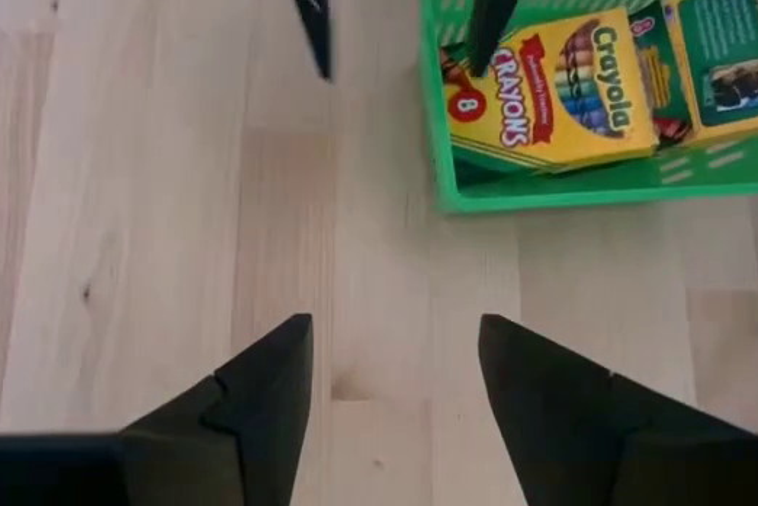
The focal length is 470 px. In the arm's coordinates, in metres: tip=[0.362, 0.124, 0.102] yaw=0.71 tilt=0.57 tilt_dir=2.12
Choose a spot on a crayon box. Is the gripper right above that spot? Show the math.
Crayon box: pixel (549, 86)
Where the gripper would land: (356, 343)
Offset right in the picture ≈ 0.088 m
Offset up in the picture ≈ 0.118 m
Picture right, in the arm's axes = (cos(yaw), sin(yaw)) = (cos(0.71), sin(0.71)) = (0.758, 0.652)
Picture up, in the arm's axes = (-sin(yaw), cos(yaw)) = (-0.652, 0.758)
Move = offset right × picture right + offset up × picture up = 0.088 × (0.758, 0.652) + 0.118 × (-0.652, 0.758) = (-0.010, 0.147) m
Target = tip + move = (0.362, 0.124) + (-0.010, 0.147) = (0.352, 0.271) m
Distance to move = √((-0.010)² + 0.147²) = 0.147 m
Lined up (within 0.02 m)? 0.147 ≥ 0.02, so no
